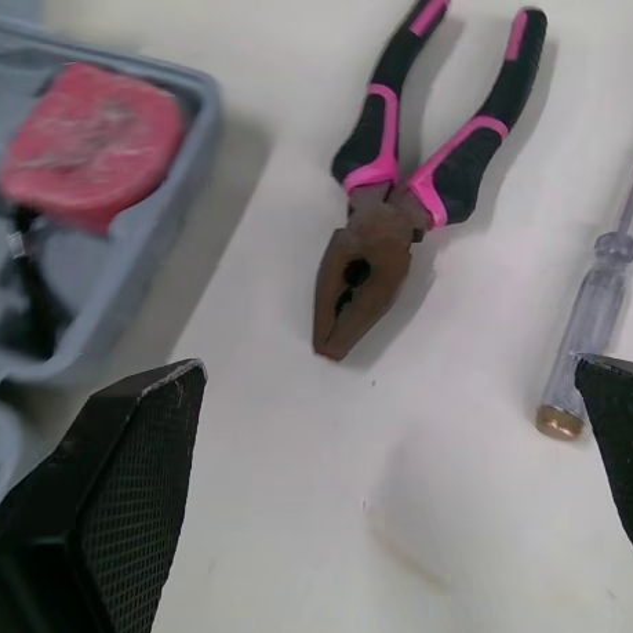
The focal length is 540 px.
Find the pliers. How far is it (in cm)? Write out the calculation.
Pixel: (366, 261)
Opposite edges: (345, 143), (476, 203)
Span in the image = sqrt((476 - 345)^2 + (203 - 143)^2) = 144 px
Real span ≈ 4.7 cm
Distance = focal length * real span / span in the image = 540 * 4.7 / 144 = 17.6 cm
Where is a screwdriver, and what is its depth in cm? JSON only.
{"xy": [590, 324], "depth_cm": 16.4}
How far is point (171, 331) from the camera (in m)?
0.172
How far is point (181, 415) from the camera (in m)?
0.088
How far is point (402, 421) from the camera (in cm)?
16.1
